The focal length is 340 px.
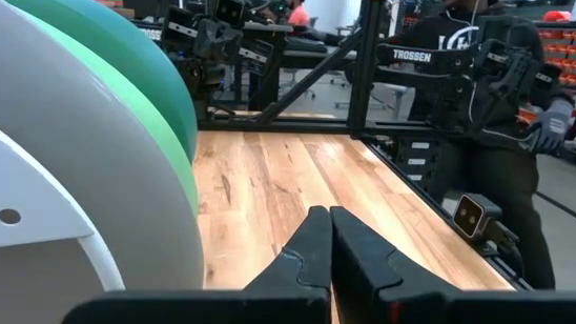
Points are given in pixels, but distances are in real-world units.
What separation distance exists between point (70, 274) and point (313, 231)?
2.80 inches

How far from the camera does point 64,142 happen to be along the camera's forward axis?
0.10 meters

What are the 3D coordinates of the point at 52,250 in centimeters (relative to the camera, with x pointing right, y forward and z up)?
(-6.5, 9.5, -2.5)

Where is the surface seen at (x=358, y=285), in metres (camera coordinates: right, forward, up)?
(0.015, 0.070, -0.026)

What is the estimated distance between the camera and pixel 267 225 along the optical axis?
0.43m

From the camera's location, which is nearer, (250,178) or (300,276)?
(300,276)

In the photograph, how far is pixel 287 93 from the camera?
2.619 ft

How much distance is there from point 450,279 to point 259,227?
22.3cm

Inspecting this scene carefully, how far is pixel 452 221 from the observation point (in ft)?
1.48

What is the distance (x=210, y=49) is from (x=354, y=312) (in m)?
0.54

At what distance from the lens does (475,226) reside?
40.4 cm

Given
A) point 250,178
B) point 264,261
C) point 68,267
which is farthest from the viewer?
point 250,178

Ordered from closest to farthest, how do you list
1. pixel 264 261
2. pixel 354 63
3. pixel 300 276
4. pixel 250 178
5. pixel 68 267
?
pixel 300 276 → pixel 68 267 → pixel 264 261 → pixel 250 178 → pixel 354 63

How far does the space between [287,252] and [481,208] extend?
15.87 inches

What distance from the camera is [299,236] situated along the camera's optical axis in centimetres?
8.3

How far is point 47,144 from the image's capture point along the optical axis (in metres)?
0.10

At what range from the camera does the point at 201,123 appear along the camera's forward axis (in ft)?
2.50

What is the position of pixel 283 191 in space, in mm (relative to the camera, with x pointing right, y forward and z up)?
(-7, 512, -45)

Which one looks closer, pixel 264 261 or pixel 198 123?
pixel 264 261

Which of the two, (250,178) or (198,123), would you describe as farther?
(198,123)

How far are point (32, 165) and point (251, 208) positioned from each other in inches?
15.15

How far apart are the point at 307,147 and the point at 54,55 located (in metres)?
0.60

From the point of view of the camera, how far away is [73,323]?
1.45 inches
